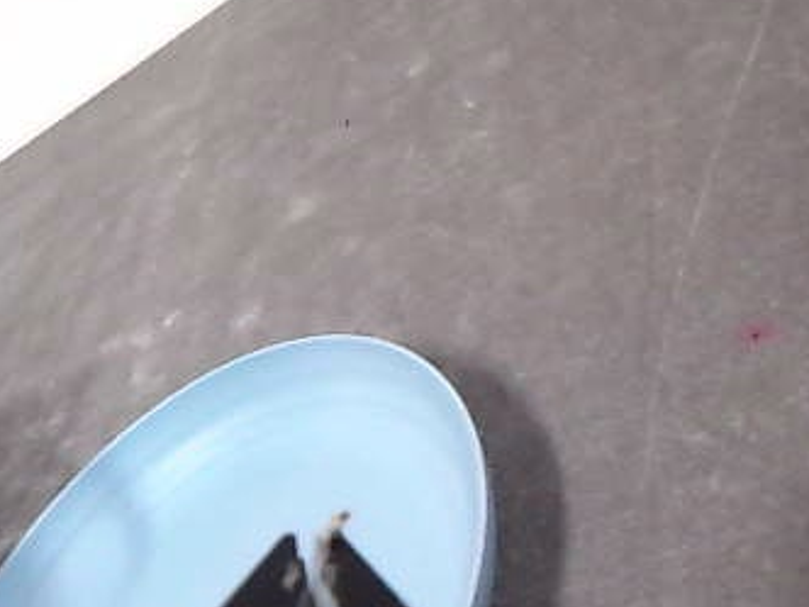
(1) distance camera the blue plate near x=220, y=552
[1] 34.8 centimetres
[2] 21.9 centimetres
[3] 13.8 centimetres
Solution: 1
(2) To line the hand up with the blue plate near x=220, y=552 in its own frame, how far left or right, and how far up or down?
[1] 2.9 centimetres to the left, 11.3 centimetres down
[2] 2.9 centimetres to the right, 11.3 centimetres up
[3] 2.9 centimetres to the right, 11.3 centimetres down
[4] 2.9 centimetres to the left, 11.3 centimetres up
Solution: 1
